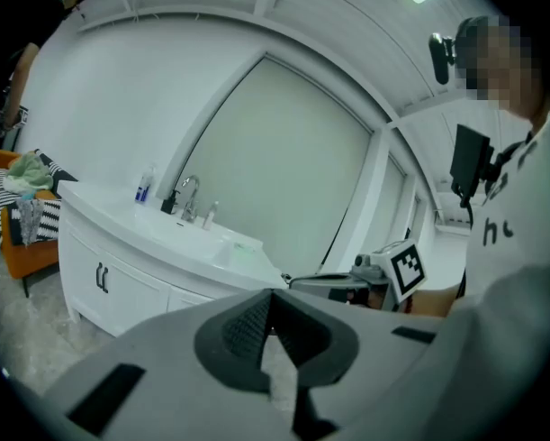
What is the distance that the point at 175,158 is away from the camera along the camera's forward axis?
29.78 inches

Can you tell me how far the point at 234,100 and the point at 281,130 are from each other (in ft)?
1.63

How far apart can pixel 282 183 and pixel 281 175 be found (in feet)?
0.23

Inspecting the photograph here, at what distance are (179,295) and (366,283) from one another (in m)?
0.54

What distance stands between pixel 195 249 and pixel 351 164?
1653 mm

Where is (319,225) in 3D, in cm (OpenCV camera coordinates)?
(44.5, 5.4, 133.3)

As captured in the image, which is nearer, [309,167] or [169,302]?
[169,302]

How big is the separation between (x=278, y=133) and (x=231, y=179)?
0.58 metres

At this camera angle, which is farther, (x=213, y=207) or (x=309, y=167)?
(x=309, y=167)

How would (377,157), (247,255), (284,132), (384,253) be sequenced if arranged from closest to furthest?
(384,253) → (247,255) → (284,132) → (377,157)

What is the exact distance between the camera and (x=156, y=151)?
67.0 centimetres

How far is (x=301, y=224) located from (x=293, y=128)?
0.90m

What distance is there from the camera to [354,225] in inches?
50.26

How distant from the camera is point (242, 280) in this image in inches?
15.97

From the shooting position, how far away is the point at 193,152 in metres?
0.91

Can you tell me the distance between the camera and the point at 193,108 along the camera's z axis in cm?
70.3

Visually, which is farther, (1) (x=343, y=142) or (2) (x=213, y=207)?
(1) (x=343, y=142)

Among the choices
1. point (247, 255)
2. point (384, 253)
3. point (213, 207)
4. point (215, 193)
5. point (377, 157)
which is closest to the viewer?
point (384, 253)

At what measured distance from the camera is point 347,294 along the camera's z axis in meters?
0.15

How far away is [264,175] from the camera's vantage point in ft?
3.59

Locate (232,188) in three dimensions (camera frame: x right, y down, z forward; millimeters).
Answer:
(-335, -259, 1034)

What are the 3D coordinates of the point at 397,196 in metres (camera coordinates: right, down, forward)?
(1.941, -0.394, 1.720)

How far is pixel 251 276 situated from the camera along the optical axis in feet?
1.39
